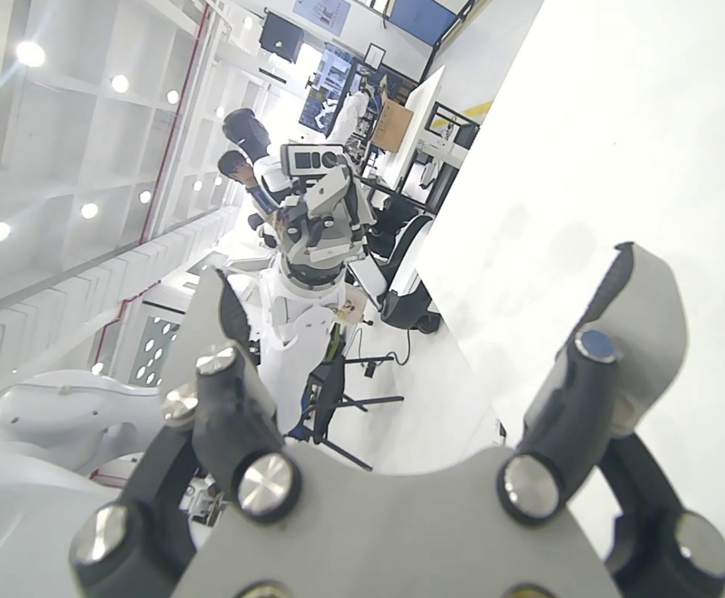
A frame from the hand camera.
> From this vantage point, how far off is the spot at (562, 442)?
2.4 in
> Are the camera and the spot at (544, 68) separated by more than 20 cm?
yes
